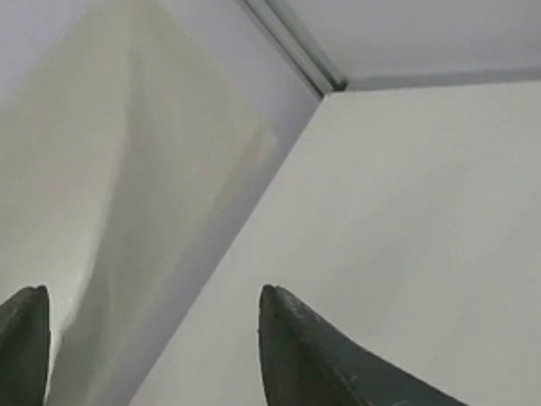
**Question:** The surface at 159,315 is less than 40cm from camera, true?
**Answer:** no

**Question:** The surface at 152,359 is less than 100cm from camera, true?
**Answer:** yes

**Question:** The surface at 481,386 is less than 27cm from camera, true?
**Answer:** no

**Question:** The surface at 350,310 is less than 30cm from camera, true?
**Answer:** no

**Question:** The surface at 310,288 is less than 100cm from camera, true?
**Answer:** yes

**Question:** The surface at 523,40 is less than 40cm from camera, true?
**Answer:** no

